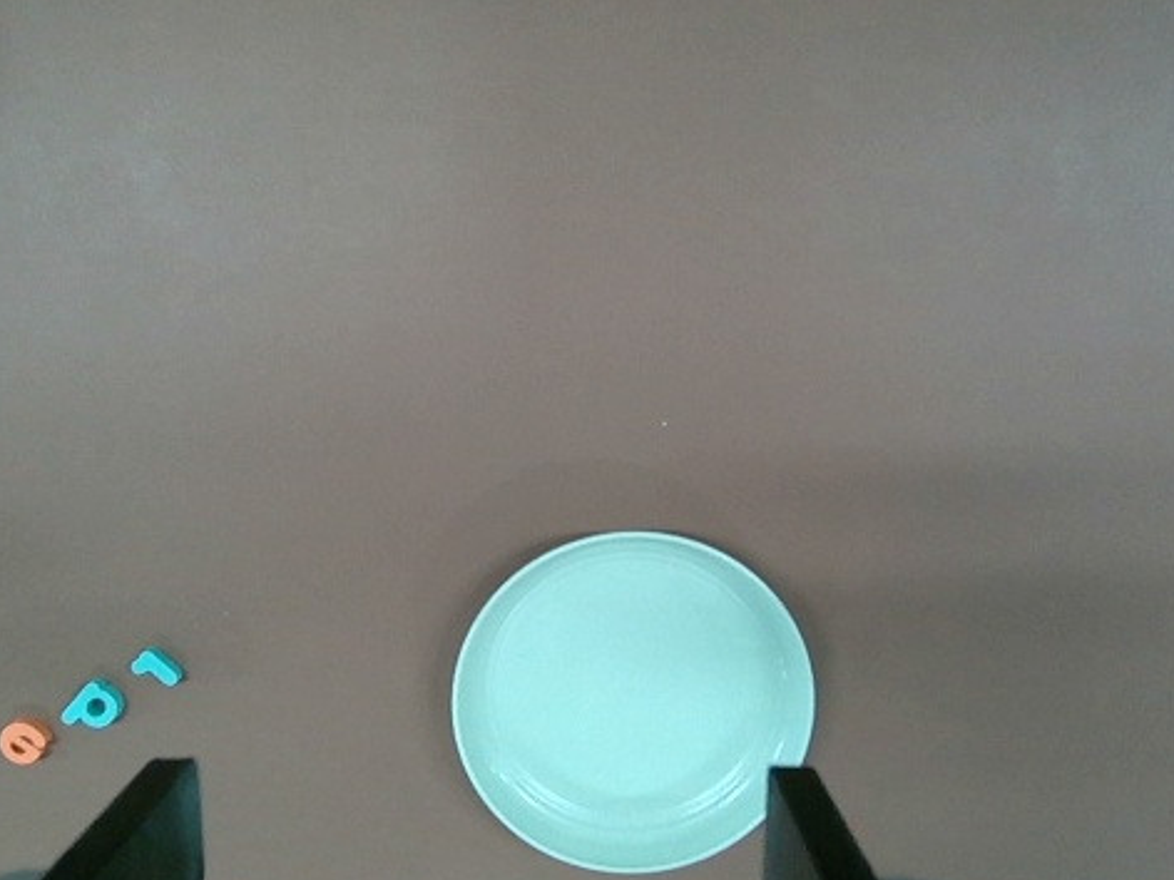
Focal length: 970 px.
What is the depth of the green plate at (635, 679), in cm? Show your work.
Physical span ≈ 19.6 cm
Opposite edges: (535, 844), (726, 558)
Span in the image = √((726 - 535)² + (844 - 558)²) = 344 px
Depth = focal length × physical span / span in the image = 970 × 19.6 / 344 = 55.3 cm
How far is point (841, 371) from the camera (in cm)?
52.1
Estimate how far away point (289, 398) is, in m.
0.528
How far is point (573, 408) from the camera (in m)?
0.526
